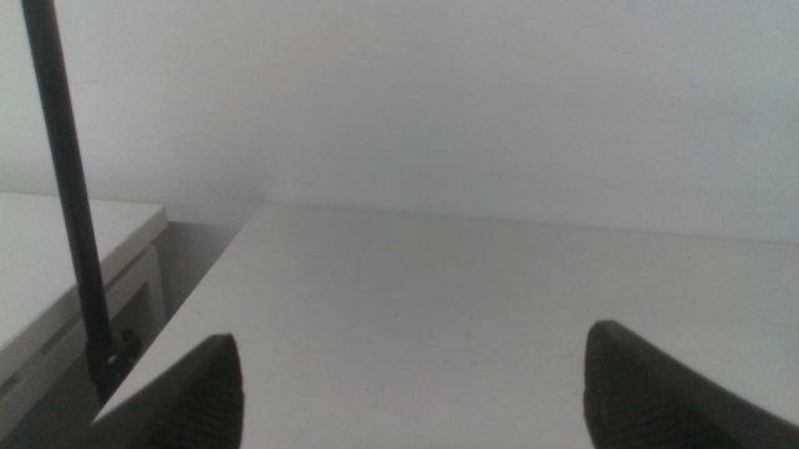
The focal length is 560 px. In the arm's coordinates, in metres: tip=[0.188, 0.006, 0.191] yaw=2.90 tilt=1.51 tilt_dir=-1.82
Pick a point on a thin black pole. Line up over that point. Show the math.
Thin black pole: at (69, 198)
Spot straight below the gripper: below the picture
Error right in the picture ~ -0.245 m
Error up in the picture ~ 0.302 m
Picture right, in the arm's axes = (cos(yaw), sin(yaw)) = (cos(2.90), sin(2.90)) = (-0.971, 0.239)
Picture up, in the arm's axes = (-sin(yaw), cos(yaw)) = (-0.239, -0.971)
Move = error right * picture right + error up * picture up = -0.245 * (-0.971, 0.239) + 0.302 * (-0.239, -0.971) = (0.166, -0.352) m
Target = tip + move = (0.188, 0.006) + (0.166, -0.352) = (0.354, -0.346) m
Length of the move = sqrt(0.166**2 + (-0.352)**2) = 0.389 m
Already lined up (within 0.02 m)? 0.389 >= 0.02, so no
